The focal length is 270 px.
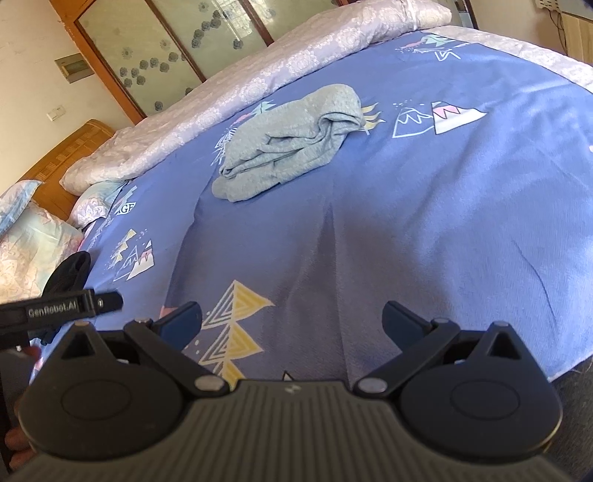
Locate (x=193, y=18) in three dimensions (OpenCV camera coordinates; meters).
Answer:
(-0.786, -1.764, 1.599)

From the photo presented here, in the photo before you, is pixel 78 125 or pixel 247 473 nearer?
pixel 247 473

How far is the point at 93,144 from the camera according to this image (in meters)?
1.444

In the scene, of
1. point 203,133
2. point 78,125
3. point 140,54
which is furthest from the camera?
point 140,54

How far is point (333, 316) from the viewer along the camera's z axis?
205 mm

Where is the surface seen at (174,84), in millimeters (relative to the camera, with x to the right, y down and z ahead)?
(-1008, -1321, 1966)

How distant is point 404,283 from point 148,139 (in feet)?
4.633

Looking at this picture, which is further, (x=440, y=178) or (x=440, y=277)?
(x=440, y=178)

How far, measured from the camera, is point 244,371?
0.675 feet

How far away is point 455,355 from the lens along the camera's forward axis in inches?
2.91

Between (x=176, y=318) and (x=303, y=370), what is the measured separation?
119mm

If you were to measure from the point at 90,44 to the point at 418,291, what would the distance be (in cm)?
286.9

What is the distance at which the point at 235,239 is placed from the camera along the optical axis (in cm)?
35.3

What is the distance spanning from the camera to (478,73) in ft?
1.154

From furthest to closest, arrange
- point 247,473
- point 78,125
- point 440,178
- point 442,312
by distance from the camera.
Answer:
point 78,125, point 440,178, point 442,312, point 247,473

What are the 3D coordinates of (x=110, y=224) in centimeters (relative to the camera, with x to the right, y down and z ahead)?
(-57.5, -4.5, 74.8)

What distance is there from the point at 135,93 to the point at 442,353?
2.713m

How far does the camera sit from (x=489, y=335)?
6.7 centimetres

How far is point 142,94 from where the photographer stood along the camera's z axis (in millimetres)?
1968

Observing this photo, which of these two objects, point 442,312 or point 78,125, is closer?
point 442,312

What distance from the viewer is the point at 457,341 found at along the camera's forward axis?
73mm

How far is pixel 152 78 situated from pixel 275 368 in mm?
2542

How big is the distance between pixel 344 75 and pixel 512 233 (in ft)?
2.106
